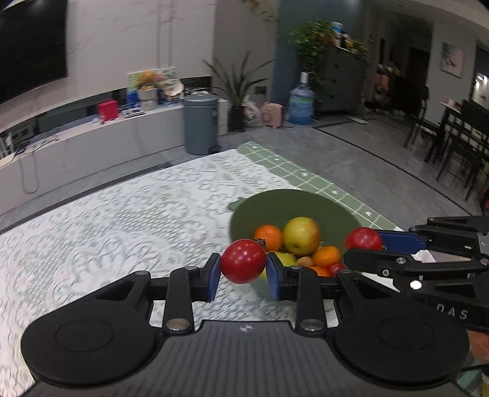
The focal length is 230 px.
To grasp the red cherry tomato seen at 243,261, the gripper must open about 3.2 centimetres.
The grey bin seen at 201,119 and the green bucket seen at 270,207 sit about 125.6 centimetres from each other.
